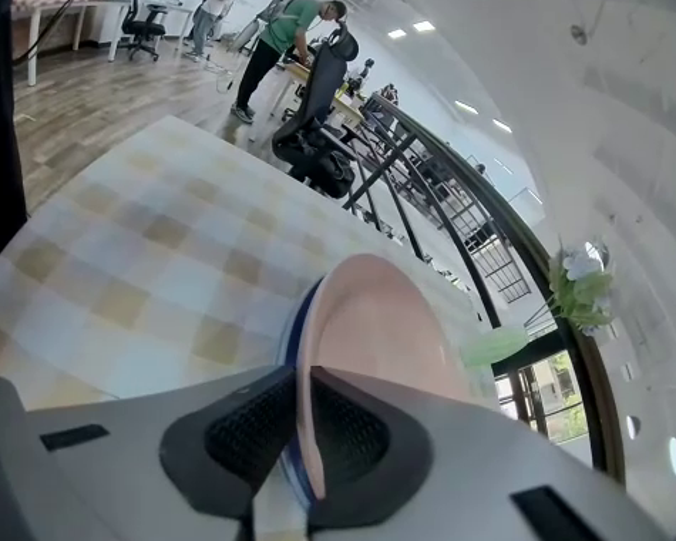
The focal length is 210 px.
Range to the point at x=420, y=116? about 360.6cm
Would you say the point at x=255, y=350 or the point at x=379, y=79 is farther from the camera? the point at x=379, y=79
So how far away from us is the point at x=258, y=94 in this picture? about 253.2cm
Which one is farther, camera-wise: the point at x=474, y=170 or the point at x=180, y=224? the point at x=474, y=170
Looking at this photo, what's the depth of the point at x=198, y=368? about 11.4cm
